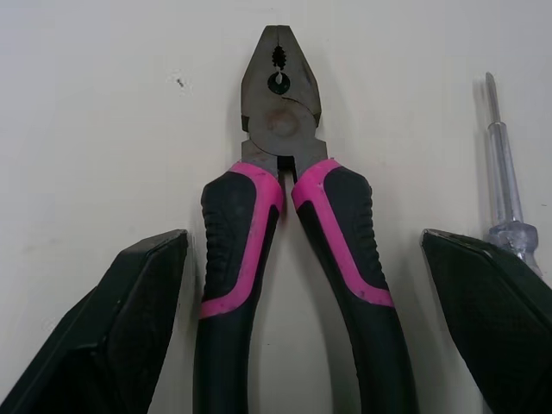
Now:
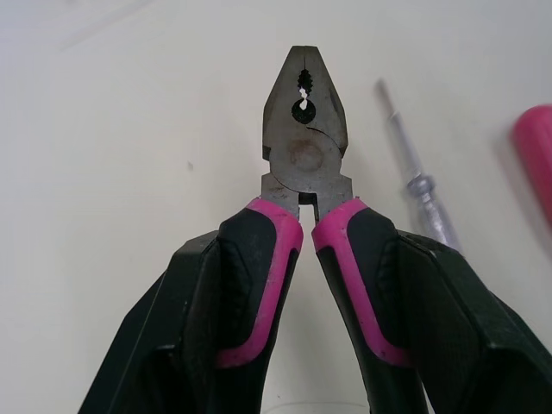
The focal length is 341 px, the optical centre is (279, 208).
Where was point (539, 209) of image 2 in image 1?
out of view
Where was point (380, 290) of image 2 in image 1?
on the gripper
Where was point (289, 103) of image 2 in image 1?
moved
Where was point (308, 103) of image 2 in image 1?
moved
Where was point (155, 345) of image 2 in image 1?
on the gripper
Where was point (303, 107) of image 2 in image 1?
moved
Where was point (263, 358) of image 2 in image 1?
on the gripper
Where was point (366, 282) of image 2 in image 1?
on the gripper
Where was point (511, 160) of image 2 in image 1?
out of view
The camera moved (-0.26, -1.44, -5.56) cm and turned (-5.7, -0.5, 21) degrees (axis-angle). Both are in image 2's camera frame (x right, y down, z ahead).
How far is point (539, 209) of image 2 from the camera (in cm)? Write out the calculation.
In image 1: out of view, so can't triangulate
Estimated depth ~ 15.1 cm
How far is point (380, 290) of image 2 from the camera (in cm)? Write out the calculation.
In image 1: it moves with the camera, so can't triangulate
Estimated depth ~ 7.2 cm
